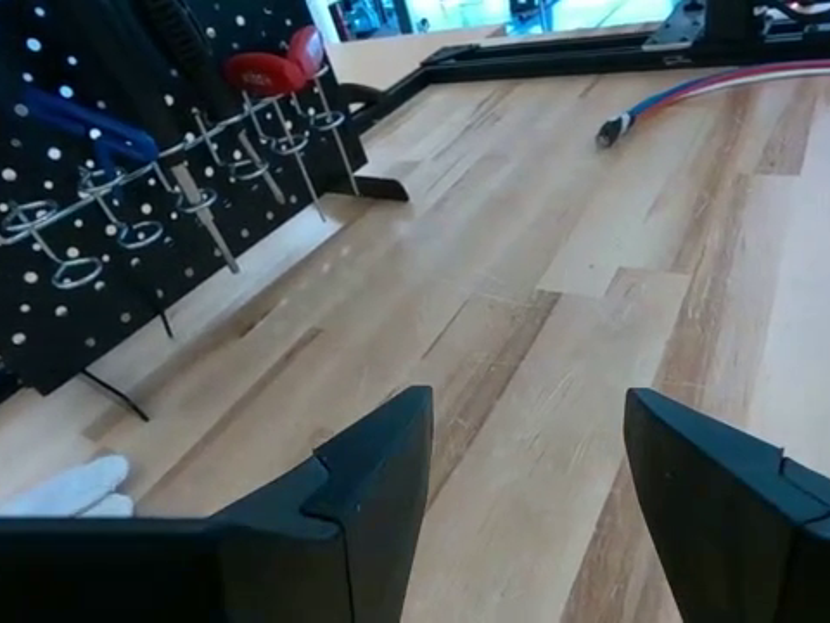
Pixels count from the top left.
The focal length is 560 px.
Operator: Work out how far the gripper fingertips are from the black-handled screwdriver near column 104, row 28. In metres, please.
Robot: around 0.311 m
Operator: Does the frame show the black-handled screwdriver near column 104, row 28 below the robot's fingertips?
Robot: no
